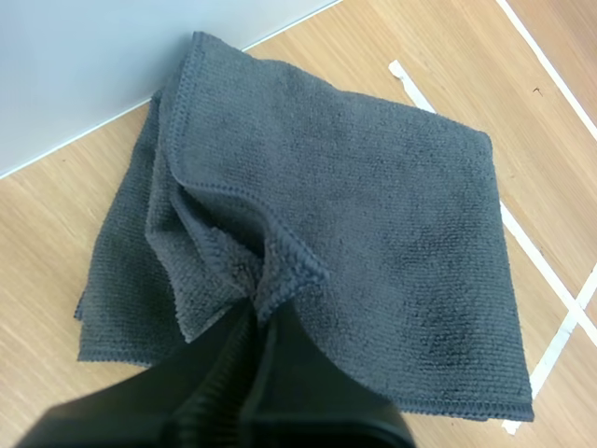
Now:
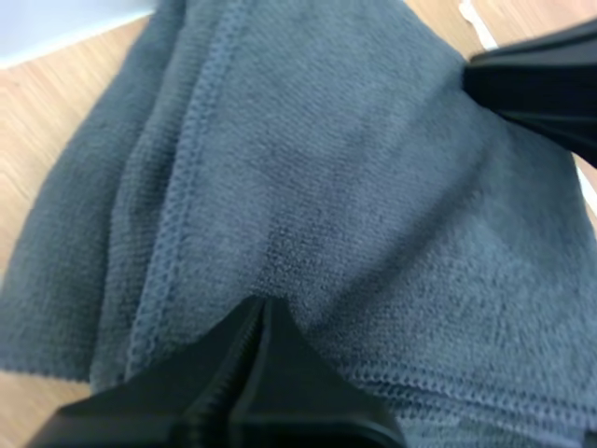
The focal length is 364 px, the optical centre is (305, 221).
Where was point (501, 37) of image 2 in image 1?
[425, 87]
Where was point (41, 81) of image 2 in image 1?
[78, 157]
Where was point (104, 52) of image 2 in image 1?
[118, 132]
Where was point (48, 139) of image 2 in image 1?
[84, 195]
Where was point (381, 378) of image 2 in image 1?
hidden
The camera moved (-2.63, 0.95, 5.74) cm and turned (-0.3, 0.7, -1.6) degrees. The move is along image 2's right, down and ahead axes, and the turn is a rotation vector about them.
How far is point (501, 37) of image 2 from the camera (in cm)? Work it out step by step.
Same point in image 1: (425, 87)
Lens distortion: small
With the camera's turn undone = (425, 87) rotated by (0.3, -0.7, 1.6) degrees = (424, 89)
Shift in x = 424 - 501 = -77 px
Pixels from centre = 424 - 305 = 119 px
Depth = (focal length * move right - pixels from centre * move ahead) / shift = (364 * (-2.63) - 119 * 5.74) / (-77) = (-957.32 - 683.06) / (-77) = -1640.38 / (-77) = 21.3 cm
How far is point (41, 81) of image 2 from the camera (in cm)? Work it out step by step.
Same point in image 1: (78, 157)
Lens distortion: small
With the camera's turn undone = (78, 157) rotated by (0.3, -0.7, 1.6) degrees = (73, 148)
Shift in y = 148 - 81 = 67 px
Pixels from centre = 148 - 221 = -73 px
Depth = (focal length * move down - pixels from centre * move ahead) / shift = (364 * 0.95 - (-73) * 5.74) / 67 = (345.8 - (-419.02)) / 67 = 764.82 / 67 = 11.4 cm
